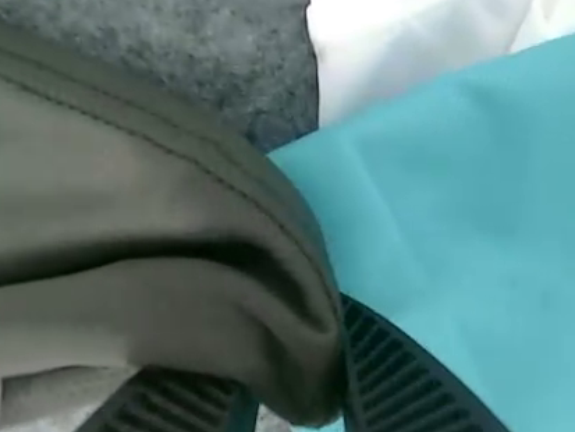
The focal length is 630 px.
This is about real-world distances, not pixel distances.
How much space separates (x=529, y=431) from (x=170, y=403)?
0.10 m

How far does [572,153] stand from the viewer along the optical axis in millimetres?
126

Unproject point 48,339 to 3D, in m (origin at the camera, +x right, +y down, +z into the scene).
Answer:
(-0.042, 0.022, 0.117)

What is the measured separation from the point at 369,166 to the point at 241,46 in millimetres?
42

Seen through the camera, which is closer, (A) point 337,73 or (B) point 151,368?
(B) point 151,368

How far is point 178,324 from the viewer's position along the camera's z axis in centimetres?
11.0

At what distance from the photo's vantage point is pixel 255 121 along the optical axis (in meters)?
0.15

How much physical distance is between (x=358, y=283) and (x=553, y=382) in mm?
54

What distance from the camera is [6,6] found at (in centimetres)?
14.5

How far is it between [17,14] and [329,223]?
84 millimetres

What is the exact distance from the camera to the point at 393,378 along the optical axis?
0.10m

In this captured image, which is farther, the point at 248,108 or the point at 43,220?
the point at 248,108

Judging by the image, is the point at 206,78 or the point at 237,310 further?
the point at 206,78

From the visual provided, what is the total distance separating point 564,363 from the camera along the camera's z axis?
14.6 cm

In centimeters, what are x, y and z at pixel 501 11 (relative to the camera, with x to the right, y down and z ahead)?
(4.5, -4.3, 12.9)

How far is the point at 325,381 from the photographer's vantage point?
114 millimetres

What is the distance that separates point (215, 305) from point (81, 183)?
1.29 inches

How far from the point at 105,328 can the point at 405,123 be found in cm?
6.8

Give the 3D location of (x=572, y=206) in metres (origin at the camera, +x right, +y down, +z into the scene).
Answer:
(0.060, -0.002, 0.130)

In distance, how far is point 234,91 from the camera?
14.7 centimetres

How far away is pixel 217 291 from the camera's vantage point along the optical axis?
0.11 m
